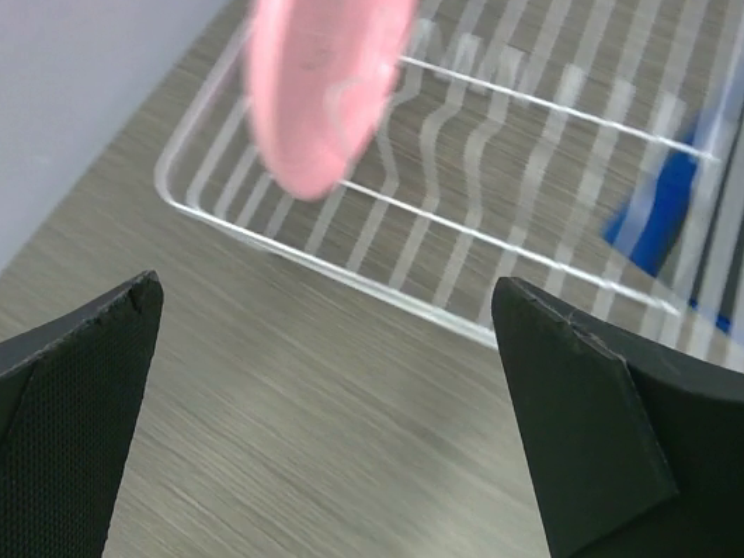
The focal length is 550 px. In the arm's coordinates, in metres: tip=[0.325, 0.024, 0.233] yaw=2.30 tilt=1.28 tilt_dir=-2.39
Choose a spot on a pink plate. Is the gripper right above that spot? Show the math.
Pink plate: at (336, 38)
Spot straight below the gripper: (359, 385)
Offset right in the picture: about -0.008 m
Offset up in the picture: about 0.188 m
Picture right, in the arm's axes = (cos(yaw), sin(yaw)) = (cos(2.30), sin(2.30)) = (-0.666, 0.746)
Picture up, in the arm's axes = (-sin(yaw), cos(yaw)) = (-0.746, -0.666)
Move = offset right * picture right + offset up * picture up = -0.008 * (-0.666, 0.746) + 0.188 * (-0.746, -0.666) = (-0.135, -0.131) m
Goal = tip + move = (0.325, 0.024) + (-0.135, -0.131) = (0.190, -0.107) m
Length of the move = sqrt((-0.135)^2 + (-0.131)^2) = 0.188 m
Lined up (within 0.02 m)? 0.188 >= 0.02, so no
